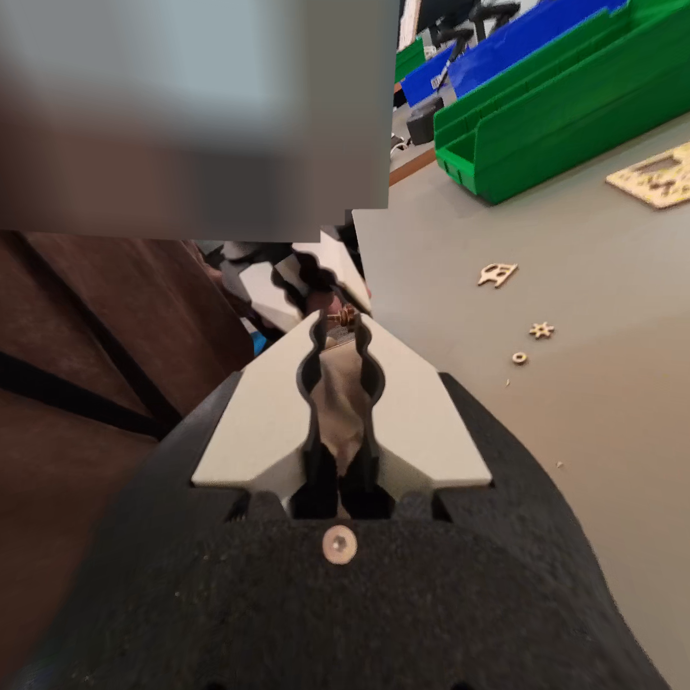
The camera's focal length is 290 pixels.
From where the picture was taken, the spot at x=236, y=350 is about 306 millimeters away.
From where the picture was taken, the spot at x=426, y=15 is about 2706 millimeters away.
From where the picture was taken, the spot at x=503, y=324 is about 245 millimeters away.
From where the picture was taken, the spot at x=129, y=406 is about 188 millimeters away.
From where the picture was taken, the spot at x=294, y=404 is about 83 millimeters away.
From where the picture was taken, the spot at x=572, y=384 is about 186 millimeters away.
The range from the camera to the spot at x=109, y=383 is 180 millimeters.
